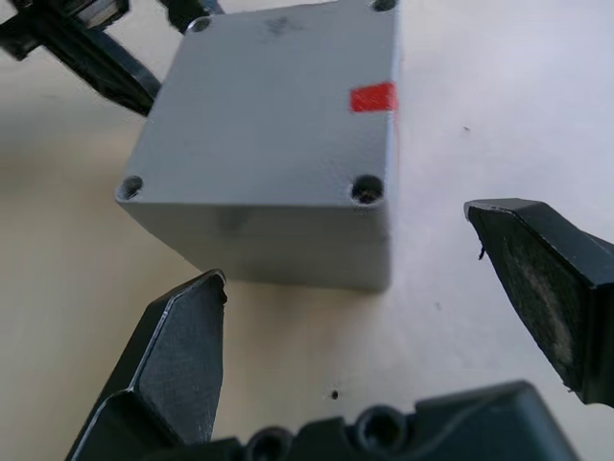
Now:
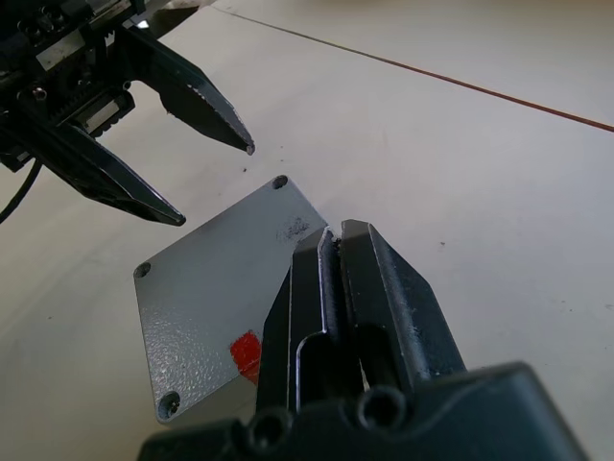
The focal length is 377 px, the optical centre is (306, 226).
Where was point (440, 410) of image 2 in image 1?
on the gripper
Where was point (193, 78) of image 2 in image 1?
out of view
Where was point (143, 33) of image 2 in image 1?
out of view
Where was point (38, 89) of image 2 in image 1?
out of view
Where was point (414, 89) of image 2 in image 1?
out of view
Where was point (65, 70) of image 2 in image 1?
out of view
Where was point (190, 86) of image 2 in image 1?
out of view
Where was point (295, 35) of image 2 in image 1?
out of view
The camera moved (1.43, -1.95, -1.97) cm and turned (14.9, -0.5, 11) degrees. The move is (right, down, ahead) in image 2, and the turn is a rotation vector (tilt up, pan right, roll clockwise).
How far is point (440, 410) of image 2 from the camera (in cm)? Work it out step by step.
Same point in image 1: it moves with the camera, so can't triangulate
Estimated depth ≈ 5.2 cm
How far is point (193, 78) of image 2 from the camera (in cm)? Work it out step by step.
Same point in image 1: out of view, so can't triangulate
Estimated depth ≈ 15.1 cm
